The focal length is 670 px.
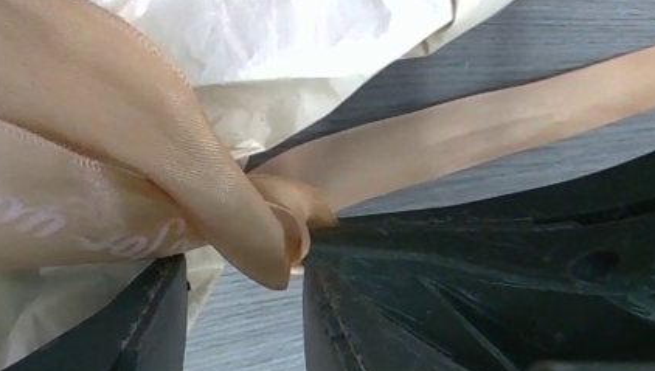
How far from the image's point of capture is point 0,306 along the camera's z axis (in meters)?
0.130

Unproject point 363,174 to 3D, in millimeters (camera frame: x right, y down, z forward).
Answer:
(11, -3, 219)

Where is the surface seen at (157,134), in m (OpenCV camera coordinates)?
(-0.029, -0.009, 0.112)

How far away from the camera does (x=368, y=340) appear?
0.099 m

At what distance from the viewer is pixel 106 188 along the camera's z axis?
11.6 cm

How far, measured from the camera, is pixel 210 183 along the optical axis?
4.68 inches

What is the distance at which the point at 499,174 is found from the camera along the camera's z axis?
258 mm

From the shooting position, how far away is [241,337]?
215 mm

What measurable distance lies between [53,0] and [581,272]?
111mm

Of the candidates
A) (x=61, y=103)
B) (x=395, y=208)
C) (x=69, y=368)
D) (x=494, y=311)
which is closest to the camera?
(x=69, y=368)

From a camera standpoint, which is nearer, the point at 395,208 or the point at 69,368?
the point at 69,368

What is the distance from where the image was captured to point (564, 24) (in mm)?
252

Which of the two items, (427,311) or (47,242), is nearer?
(47,242)

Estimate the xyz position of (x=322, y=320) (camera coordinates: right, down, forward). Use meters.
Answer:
(-0.001, 0.022, 0.110)

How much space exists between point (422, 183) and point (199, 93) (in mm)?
133

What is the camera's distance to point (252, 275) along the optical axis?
0.141 m

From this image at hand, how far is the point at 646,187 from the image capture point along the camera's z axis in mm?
146

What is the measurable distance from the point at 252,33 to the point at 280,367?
0.145m

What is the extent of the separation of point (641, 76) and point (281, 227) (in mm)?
200

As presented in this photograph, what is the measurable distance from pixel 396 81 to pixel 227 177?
0.361ft

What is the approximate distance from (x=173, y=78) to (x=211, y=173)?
0.74 inches

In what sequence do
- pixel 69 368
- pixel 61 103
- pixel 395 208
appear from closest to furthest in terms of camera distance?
1. pixel 69 368
2. pixel 61 103
3. pixel 395 208

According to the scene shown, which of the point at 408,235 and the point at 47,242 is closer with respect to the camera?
the point at 47,242
